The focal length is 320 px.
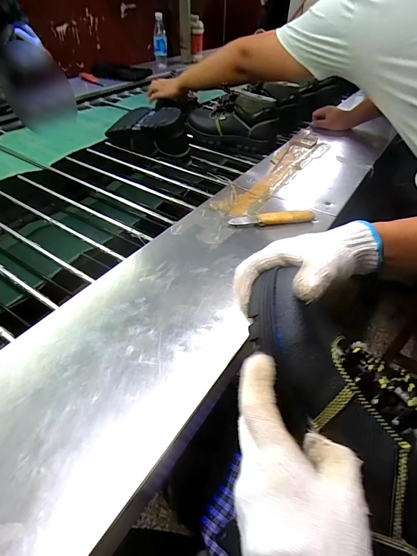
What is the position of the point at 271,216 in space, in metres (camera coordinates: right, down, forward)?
(0.116, -0.114, 0.589)

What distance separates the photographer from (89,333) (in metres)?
0.404

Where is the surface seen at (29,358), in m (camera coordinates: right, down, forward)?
(-0.211, 0.095, 0.377)

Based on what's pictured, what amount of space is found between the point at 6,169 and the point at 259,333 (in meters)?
0.864

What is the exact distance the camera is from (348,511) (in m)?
0.206

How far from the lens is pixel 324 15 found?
625 mm

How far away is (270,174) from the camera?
0.733 m

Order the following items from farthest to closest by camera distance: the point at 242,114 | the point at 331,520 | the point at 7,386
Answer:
the point at 242,114 → the point at 7,386 → the point at 331,520

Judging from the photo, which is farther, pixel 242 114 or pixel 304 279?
pixel 242 114

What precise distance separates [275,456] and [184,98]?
1202 millimetres

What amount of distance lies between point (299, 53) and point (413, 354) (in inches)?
43.42

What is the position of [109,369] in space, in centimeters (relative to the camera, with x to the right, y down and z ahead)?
(-11.4, 10.6, 36.9)

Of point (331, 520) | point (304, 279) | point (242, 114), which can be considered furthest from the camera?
point (242, 114)

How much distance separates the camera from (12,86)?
4.195 feet

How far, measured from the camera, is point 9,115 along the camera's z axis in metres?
1.013

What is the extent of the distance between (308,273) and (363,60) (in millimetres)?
587

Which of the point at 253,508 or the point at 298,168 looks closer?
the point at 253,508

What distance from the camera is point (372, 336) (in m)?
1.273

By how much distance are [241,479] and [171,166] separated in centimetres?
76.4

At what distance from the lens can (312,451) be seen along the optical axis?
251 mm

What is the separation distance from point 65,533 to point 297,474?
19.8 centimetres

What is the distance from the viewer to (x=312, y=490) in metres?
0.207

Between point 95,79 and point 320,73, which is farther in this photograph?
point 95,79
